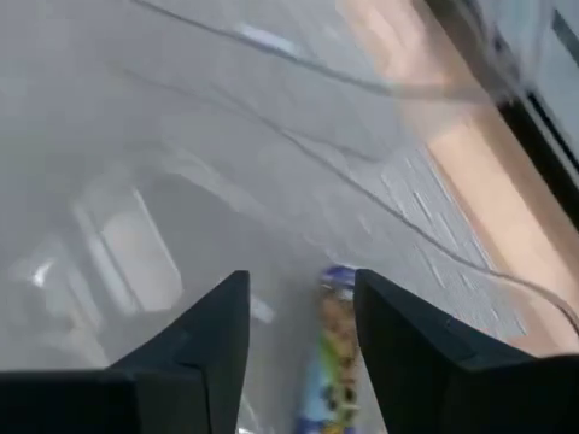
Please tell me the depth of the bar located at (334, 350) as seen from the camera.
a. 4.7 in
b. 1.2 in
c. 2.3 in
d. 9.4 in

d

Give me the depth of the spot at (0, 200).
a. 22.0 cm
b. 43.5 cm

a

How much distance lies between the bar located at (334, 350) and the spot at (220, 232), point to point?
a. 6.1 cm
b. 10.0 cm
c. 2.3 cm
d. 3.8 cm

b

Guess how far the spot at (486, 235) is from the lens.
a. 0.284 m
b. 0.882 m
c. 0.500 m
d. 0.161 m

a

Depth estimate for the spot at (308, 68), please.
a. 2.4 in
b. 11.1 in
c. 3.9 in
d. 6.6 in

b

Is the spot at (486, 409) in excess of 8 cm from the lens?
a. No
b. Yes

a

